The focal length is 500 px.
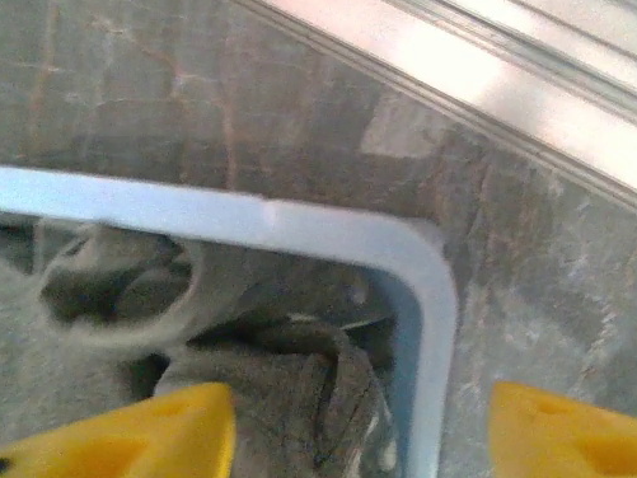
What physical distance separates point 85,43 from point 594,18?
0.623 feet

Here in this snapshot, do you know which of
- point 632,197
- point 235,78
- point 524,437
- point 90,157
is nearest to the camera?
point 524,437

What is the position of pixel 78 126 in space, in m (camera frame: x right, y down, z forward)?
(-0.100, -0.047, 0.214)

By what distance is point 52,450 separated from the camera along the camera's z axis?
2.83 inches

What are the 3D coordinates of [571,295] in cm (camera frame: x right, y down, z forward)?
(8.7, 2.0, 16.5)

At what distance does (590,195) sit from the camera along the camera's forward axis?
0.157 metres

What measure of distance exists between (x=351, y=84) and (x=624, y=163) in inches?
3.75

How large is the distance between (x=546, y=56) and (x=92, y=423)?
15.8cm

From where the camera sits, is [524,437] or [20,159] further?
[20,159]

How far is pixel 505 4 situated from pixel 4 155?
21.8cm

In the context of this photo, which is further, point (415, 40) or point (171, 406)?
point (415, 40)

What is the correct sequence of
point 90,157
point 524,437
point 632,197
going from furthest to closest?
point 90,157, point 632,197, point 524,437

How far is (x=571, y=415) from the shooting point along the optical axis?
2.94 inches

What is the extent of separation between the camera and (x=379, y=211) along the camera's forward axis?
0.592ft

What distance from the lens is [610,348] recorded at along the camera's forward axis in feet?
0.540

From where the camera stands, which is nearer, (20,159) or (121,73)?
(121,73)

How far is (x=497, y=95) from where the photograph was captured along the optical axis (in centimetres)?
16.0

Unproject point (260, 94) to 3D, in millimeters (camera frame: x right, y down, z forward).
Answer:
(-22, -54, 185)

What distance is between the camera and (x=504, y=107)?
0.526 feet

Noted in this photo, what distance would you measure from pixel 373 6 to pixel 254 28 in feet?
0.145

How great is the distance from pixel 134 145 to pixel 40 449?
0.513 ft

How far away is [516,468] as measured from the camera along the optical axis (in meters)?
0.082

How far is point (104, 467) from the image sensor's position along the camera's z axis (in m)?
0.075
